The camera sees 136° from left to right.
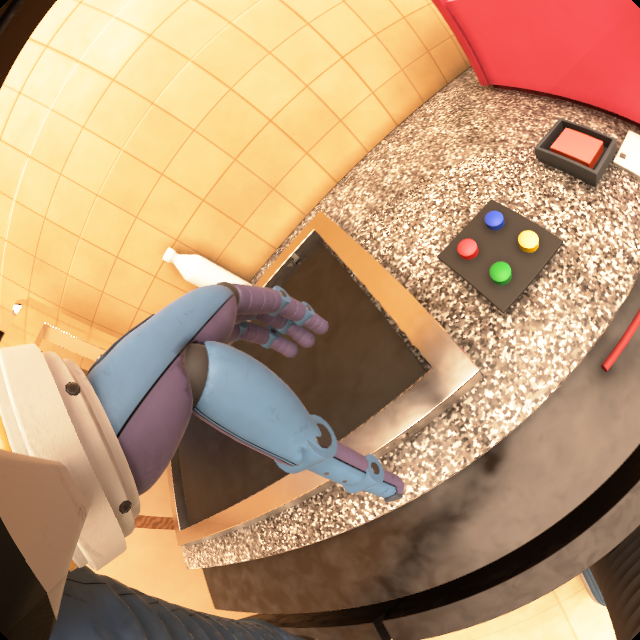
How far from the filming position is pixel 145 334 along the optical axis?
7.3 cm

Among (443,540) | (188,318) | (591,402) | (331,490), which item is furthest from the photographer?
(331,490)

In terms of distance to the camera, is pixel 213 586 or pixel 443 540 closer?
pixel 443 540

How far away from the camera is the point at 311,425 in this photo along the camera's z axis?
0.100 m

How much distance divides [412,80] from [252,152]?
1.549 feet

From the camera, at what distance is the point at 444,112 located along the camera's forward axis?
0.467m

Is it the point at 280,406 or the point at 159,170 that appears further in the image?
the point at 159,170

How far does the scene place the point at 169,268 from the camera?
0.614 meters

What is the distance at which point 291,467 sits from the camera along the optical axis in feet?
0.326

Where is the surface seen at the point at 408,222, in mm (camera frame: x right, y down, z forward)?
(152, -168, 426)

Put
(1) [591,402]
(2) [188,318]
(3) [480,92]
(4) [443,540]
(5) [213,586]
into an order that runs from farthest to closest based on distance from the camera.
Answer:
(5) [213,586] > (3) [480,92] > (4) [443,540] > (1) [591,402] > (2) [188,318]

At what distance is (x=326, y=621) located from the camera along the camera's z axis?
29.7cm

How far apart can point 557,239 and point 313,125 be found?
548 mm

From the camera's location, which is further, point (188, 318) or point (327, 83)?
point (327, 83)

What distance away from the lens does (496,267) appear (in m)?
0.267

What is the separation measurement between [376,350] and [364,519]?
235mm

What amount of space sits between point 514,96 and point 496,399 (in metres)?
0.638

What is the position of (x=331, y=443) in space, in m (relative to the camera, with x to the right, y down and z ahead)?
(0.005, 0.051, 0.104)

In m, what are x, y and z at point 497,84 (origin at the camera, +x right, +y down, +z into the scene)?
(0.409, -0.543, 0.350)

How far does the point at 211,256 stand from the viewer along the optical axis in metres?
0.643

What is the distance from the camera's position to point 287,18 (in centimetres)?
31.0

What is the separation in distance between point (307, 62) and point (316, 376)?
0.661 metres

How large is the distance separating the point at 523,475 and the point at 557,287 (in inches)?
8.90
